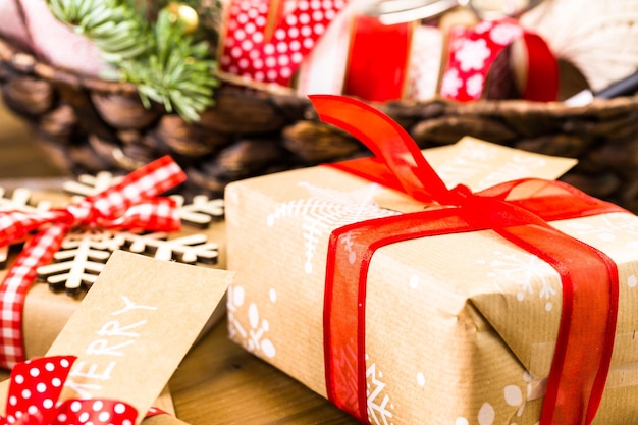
In camera coordinates, the red ribbon with white snowflakes near (485, 54) has a depth of eighty-seven centimetres.
